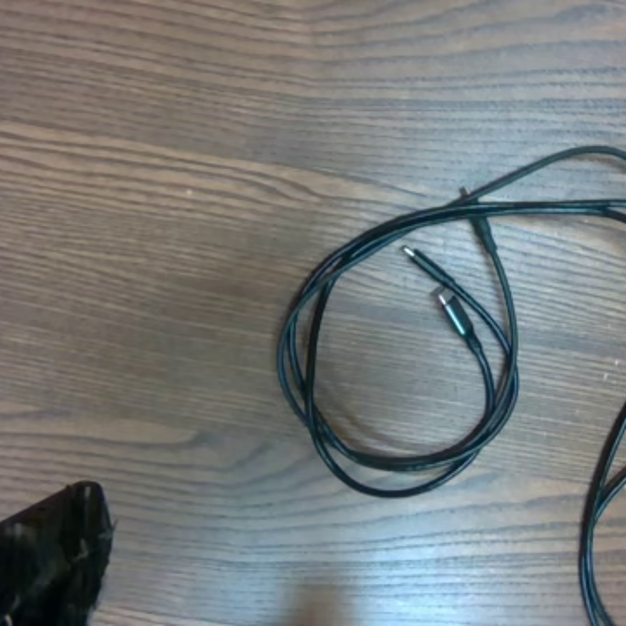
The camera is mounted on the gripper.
**Question:** Straight-line distance, gripper fingertips to the metal-tipped plug near (451, 305) in centimeters? A rough figure will do. Spell it out.
**Answer:** Twenty-four centimetres

